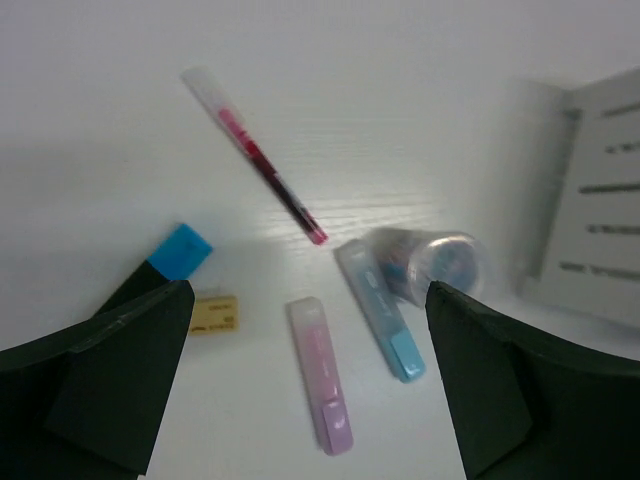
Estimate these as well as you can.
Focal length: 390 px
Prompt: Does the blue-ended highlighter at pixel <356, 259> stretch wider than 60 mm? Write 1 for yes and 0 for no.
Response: 0

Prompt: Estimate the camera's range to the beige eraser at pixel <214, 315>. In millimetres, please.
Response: ~252 mm

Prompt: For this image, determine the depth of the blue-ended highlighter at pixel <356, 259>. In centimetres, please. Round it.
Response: ~28 cm

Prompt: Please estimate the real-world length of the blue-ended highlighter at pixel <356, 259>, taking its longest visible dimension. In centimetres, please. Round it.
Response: ~12 cm

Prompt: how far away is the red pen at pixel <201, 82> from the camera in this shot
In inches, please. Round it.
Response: ~10 in

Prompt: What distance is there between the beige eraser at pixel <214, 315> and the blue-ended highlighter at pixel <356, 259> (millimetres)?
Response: ~106 mm

